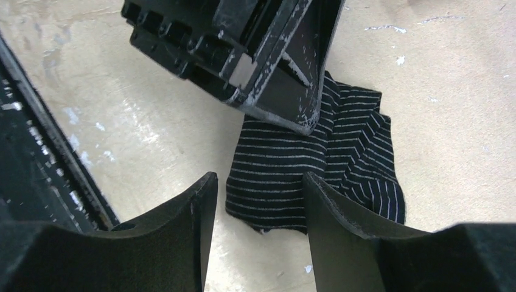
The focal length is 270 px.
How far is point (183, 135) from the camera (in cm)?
18.3
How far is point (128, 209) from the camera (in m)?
0.18
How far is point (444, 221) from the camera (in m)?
0.19
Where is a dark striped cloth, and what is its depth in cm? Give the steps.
Pixel: (344, 152)
Opposite edges: (233, 161), (392, 145)
Size in pixels = √((392 - 233)² + (161 - 145)²) = 160 px
Physical size ≈ 10.9 cm
Depth = focal length · physical size / size in pixels = 270 · 10.9 / 160 = 18.4 cm
